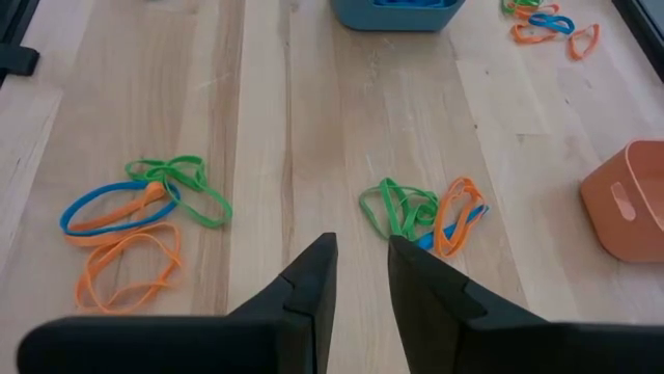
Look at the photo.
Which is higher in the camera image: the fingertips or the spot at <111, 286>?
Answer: the fingertips
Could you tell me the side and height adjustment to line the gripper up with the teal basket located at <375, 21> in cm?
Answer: right: 3.3 cm / up: 9.6 cm
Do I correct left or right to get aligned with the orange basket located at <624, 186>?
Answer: right
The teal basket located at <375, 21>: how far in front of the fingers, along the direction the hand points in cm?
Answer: 30.0 cm
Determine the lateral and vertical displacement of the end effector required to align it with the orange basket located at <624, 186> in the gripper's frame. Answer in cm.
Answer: right: 23.3 cm / down: 4.1 cm
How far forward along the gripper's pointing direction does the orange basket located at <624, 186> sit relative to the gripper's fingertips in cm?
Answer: 16.7 cm
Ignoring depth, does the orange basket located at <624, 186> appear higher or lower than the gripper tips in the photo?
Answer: higher
